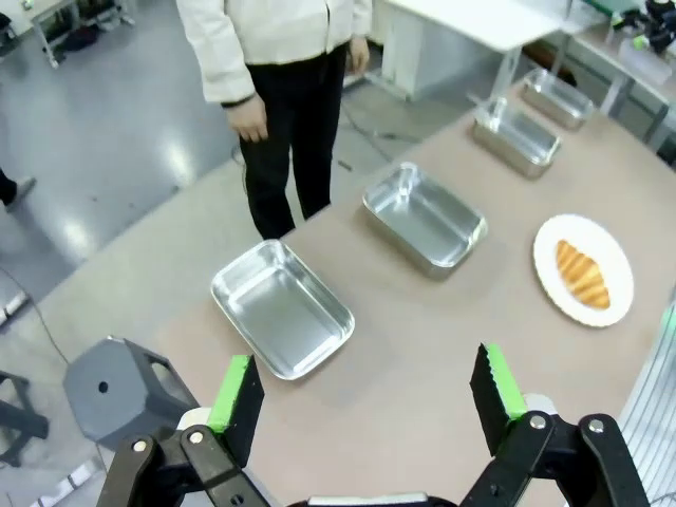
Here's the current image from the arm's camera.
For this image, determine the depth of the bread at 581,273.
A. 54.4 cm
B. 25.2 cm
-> A
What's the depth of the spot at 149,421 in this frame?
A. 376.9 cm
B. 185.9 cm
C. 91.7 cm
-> C
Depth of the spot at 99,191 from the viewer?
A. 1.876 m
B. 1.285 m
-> A
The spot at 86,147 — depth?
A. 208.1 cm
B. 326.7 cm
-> A
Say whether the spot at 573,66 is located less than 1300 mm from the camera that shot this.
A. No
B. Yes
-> A
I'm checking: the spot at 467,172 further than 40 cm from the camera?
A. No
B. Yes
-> B
